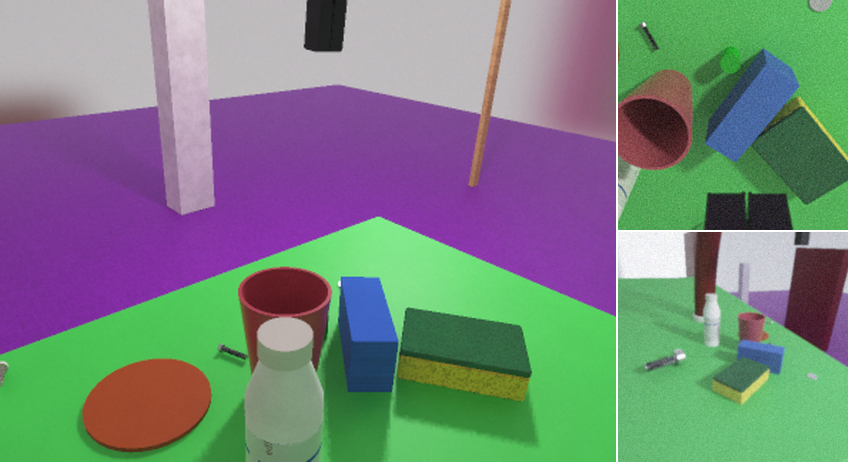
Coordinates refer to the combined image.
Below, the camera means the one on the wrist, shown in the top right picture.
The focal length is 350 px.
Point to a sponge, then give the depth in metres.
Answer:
(803, 152), 0.380 metres

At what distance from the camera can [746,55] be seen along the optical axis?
0.367m

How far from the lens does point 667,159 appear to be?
1.045 ft

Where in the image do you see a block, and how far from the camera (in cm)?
[750, 105], 33.4 cm

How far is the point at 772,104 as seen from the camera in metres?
0.333

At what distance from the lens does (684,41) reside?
36.1 centimetres

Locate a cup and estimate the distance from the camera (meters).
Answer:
(654, 122), 0.367 meters

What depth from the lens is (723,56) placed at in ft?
1.114

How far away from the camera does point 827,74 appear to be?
375 millimetres

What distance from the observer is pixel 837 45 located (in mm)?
361

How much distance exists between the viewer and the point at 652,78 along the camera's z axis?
341 millimetres

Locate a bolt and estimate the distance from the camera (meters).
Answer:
[649, 35], 0.354 meters

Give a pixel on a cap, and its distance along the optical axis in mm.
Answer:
(730,60), 341 mm
